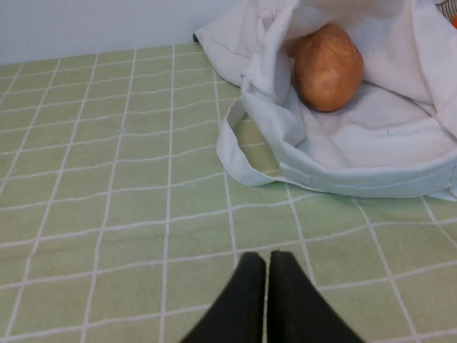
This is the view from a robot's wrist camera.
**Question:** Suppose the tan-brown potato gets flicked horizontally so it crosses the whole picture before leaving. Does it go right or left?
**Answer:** left

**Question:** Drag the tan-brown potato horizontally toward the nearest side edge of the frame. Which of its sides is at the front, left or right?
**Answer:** right

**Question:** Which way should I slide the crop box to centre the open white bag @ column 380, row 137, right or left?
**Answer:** right

